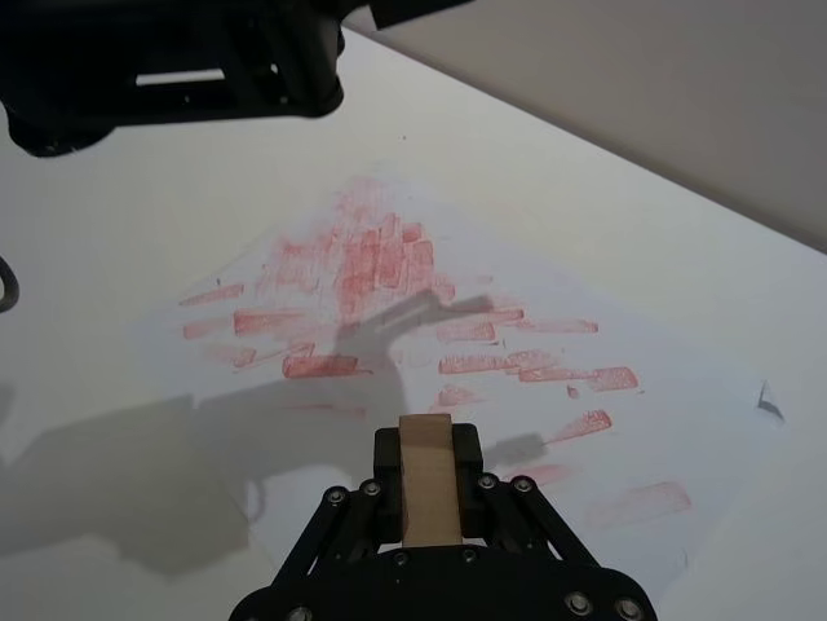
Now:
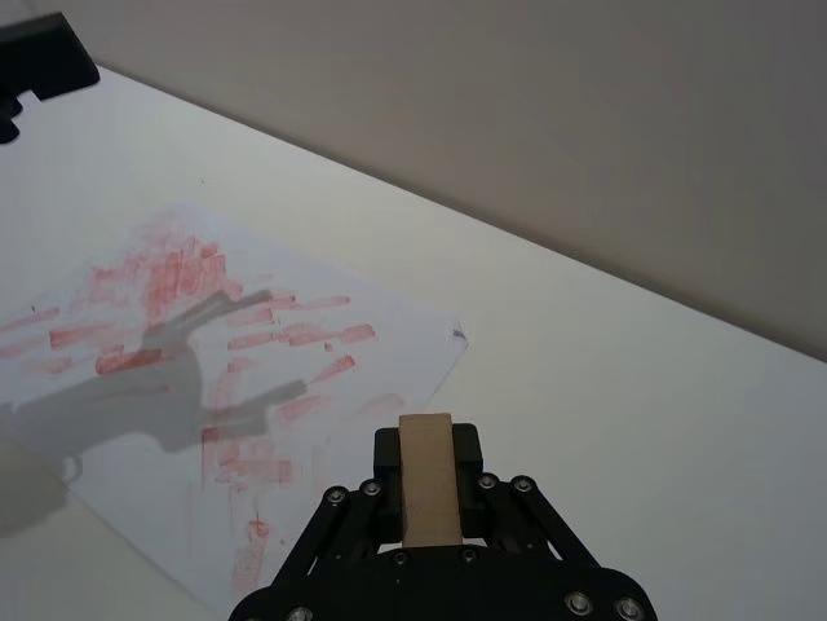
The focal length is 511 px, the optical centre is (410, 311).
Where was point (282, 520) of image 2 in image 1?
out of view
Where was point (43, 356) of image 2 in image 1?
[226, 343]
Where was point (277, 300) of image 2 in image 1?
[500, 313]
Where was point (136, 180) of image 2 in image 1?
[329, 135]
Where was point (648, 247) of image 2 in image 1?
out of view
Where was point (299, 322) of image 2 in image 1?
[530, 349]
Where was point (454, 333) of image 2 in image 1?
[760, 404]
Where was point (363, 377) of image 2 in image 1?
[624, 446]
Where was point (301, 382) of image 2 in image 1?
[537, 438]
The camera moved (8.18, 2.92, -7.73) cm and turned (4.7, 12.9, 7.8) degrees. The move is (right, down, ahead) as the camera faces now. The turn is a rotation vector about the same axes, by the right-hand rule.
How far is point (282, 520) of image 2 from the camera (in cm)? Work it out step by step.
Same point in image 1: out of view, so can't triangulate
Depth by eye ~ 26.1 cm
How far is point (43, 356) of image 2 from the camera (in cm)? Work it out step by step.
Same point in image 1: (226, 343)
Lens distortion: small
Without the rotation = (226, 343) rotated by (-4.7, -12.9, -7.8) degrees = (89, 428)
Parallax in y = 428 - 356 = 72 px
Pixels from centre = 428 - 311 = 117 px
Depth = (focal length * move down - pixels from centre * move ahead) / parallax = (511 * 2.92 - 117 * (-7.73)) / 72 = (1492.12 - (-904.41)) / 72 = 2396.53 / 72 = 33.3 cm
